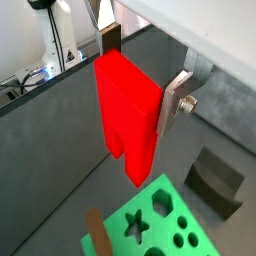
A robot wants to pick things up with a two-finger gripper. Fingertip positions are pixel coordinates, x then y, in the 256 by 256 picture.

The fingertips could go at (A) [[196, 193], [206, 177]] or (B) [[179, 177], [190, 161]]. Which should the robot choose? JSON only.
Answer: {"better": "A", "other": "off_balance"}

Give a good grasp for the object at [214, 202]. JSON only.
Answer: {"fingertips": [[197, 196], [206, 177]]}

